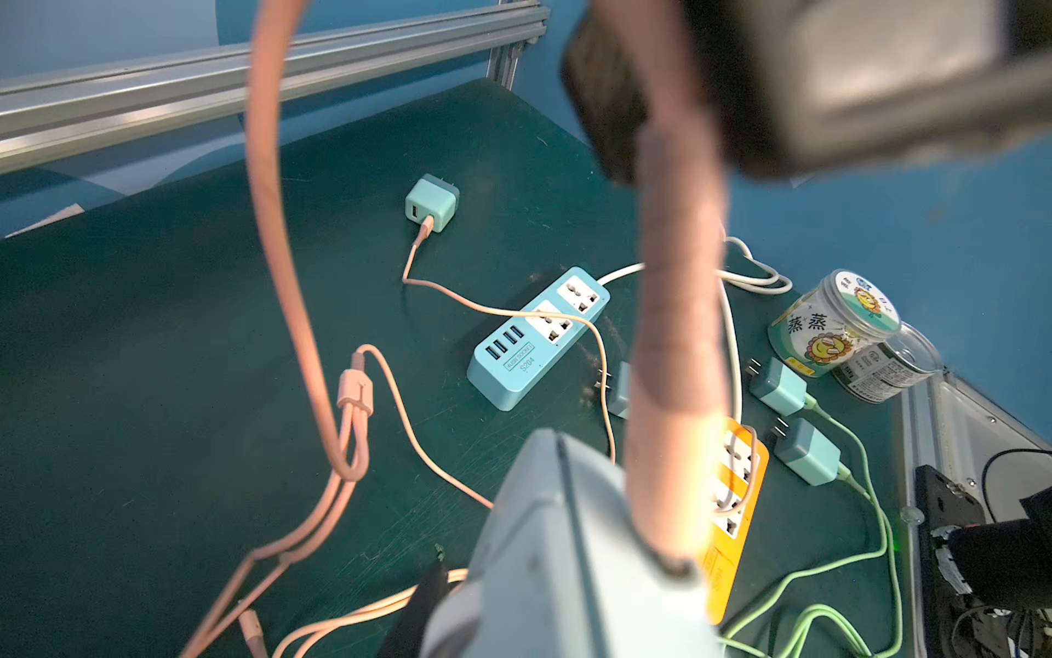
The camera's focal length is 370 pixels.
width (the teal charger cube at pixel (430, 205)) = 4.6 cm
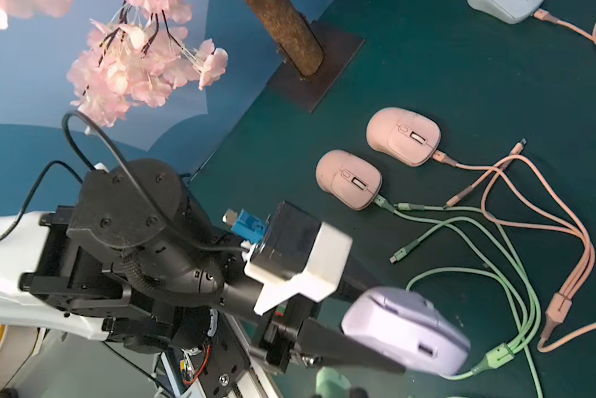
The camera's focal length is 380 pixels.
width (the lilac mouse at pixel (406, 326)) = 3.7 cm
